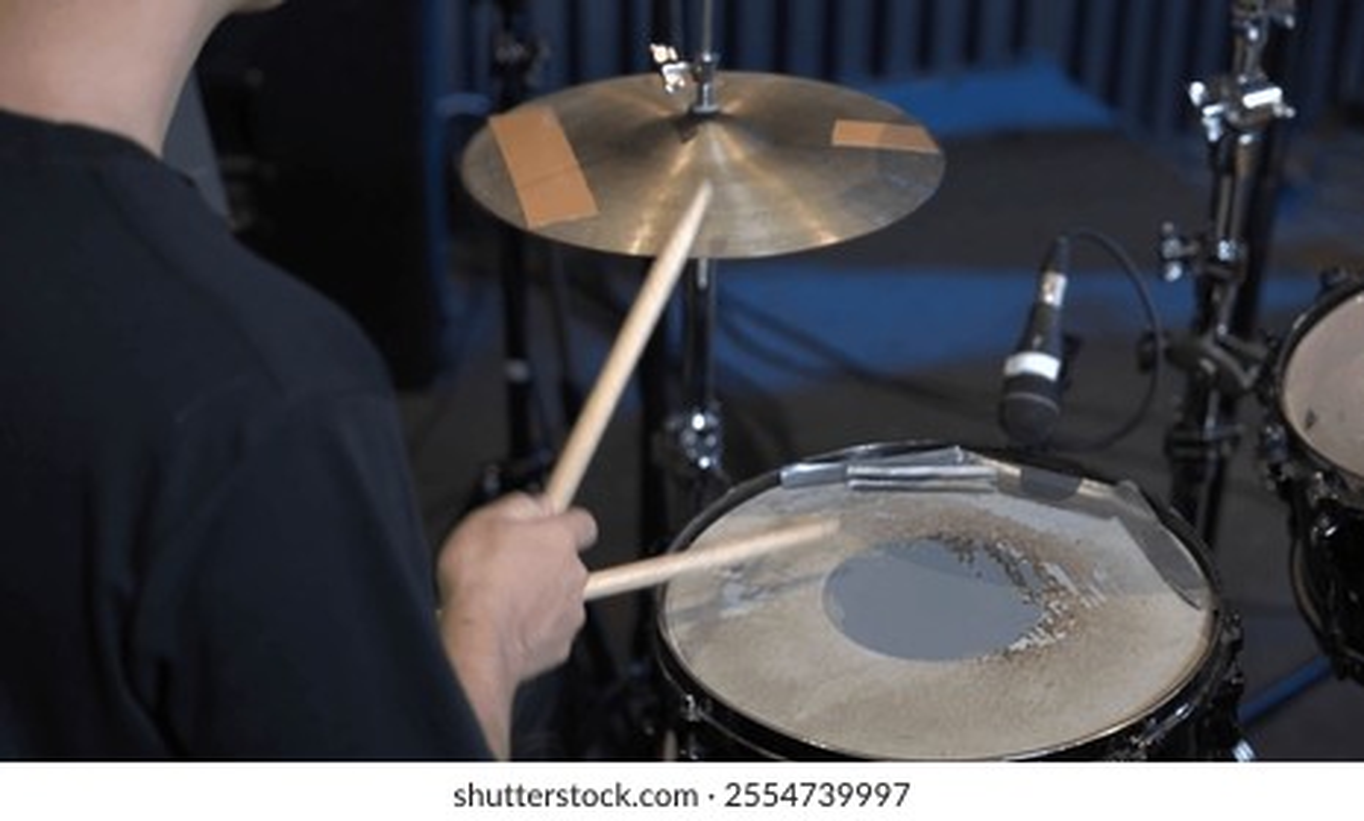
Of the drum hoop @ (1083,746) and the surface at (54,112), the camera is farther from the drum hoop @ (1083,746).
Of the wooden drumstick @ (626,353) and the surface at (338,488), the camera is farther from the wooden drumstick @ (626,353).
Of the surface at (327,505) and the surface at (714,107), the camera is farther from the surface at (714,107).
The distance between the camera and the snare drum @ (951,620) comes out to 191 centimeters.
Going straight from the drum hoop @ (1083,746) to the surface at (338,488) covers 62 centimeters.
